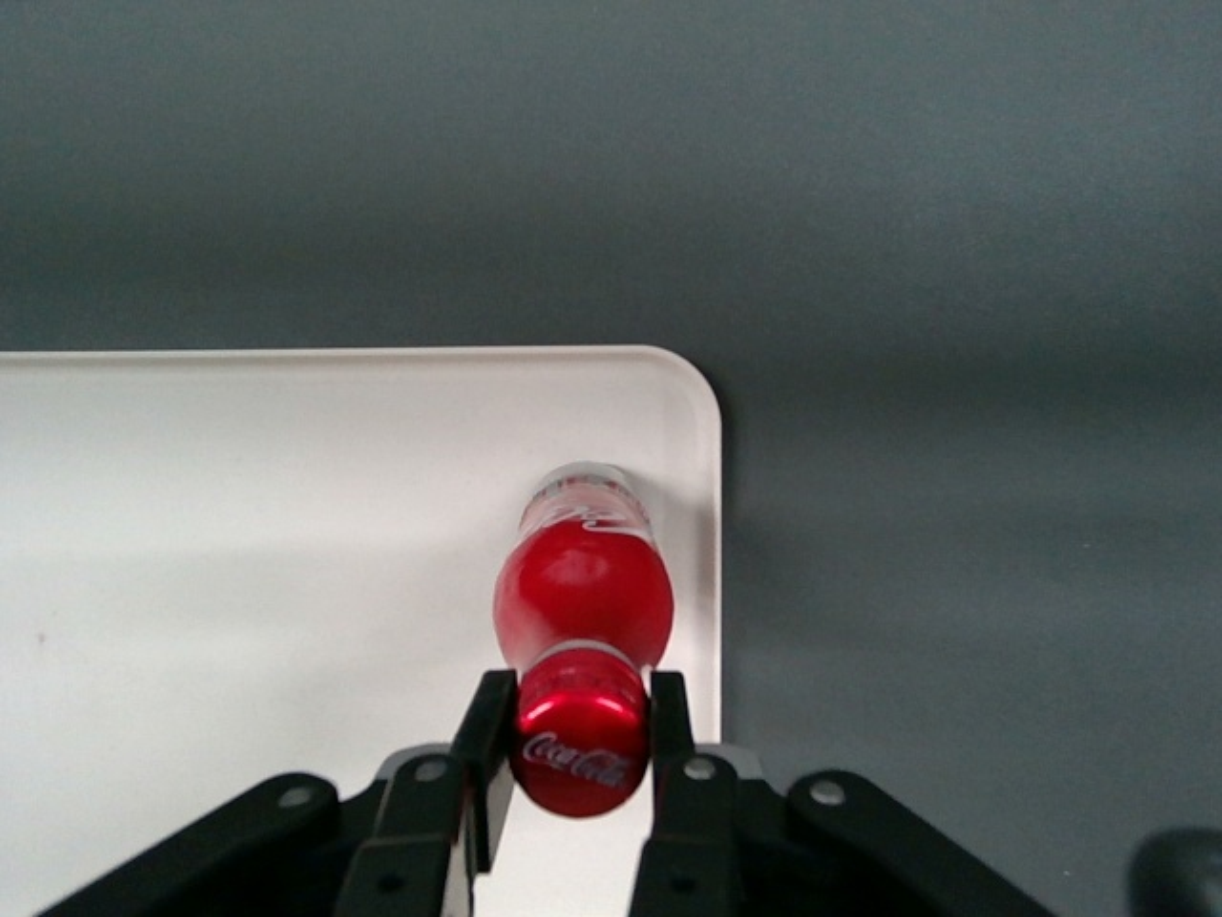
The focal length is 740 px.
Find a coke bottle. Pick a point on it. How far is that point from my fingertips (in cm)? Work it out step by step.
Where the fingertips would meet: at (573, 712), depth ≈ 15.5 cm
Coke bottle: at (583, 602), depth ≈ 17.0 cm
Ahead = object depth − fingertip depth = 17.0 − 15.5 = 1.5 cm
Right of the fingertips ≈ 0.1 cm
Down from the fingertips ≈ -2.0 cm
Distance = √(ahead² + right² + down²) = √(1.5² + 0.1² + (-2.0)²) = 2.5 cm
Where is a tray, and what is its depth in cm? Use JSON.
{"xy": [256, 543], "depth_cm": 32.9}
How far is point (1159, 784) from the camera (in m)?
0.319
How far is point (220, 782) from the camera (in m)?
0.330
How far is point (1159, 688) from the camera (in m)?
0.319
